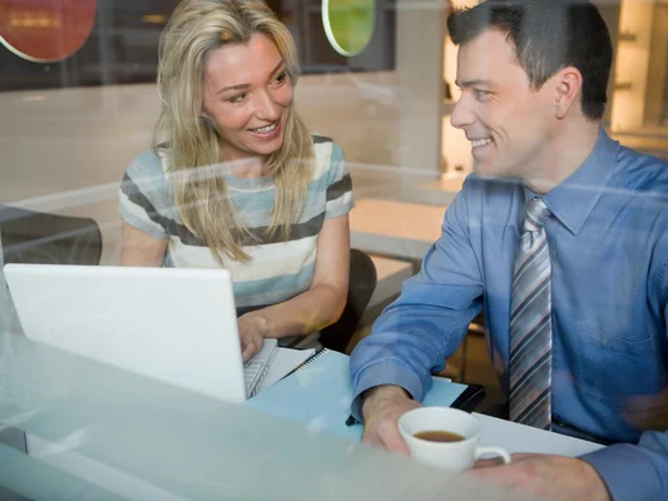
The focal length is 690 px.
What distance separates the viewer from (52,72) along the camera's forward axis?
1.86 meters

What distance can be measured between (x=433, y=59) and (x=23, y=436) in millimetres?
2579

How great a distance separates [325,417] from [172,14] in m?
0.99

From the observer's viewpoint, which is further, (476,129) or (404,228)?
(404,228)

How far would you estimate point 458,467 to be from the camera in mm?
609

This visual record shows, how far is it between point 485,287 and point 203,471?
59cm

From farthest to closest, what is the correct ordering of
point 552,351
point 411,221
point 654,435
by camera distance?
point 411,221 > point 552,351 > point 654,435

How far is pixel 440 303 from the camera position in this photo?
1112 mm

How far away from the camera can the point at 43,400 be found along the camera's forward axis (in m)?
0.90

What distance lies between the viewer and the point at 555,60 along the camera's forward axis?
0.94m

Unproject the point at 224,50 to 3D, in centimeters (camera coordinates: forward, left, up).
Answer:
(130, 21, 38)

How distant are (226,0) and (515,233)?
2.27 ft

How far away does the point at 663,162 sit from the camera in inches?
37.1

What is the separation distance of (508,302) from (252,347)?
16.2 inches

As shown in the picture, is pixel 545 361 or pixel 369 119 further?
pixel 369 119

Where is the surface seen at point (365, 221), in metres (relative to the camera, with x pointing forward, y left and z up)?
(2.29, -0.10, 0.10)

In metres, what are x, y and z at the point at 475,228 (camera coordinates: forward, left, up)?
(1.12, -0.23, 0.04)

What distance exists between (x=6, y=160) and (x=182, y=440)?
42.8 inches

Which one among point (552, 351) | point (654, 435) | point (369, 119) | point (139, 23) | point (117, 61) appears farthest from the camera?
point (369, 119)

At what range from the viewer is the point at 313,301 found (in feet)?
4.86

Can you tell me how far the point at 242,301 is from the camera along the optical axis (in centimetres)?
109

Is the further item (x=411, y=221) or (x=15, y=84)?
(x=411, y=221)

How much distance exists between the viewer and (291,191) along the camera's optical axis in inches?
58.0
